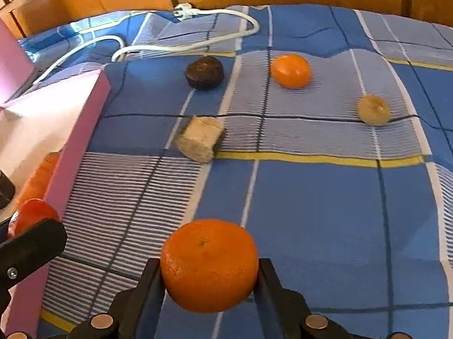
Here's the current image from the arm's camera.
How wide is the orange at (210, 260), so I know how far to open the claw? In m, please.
0.036 meters

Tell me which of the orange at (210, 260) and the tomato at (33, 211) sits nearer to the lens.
the orange

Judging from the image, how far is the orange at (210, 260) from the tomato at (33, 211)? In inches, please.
3.6 inches

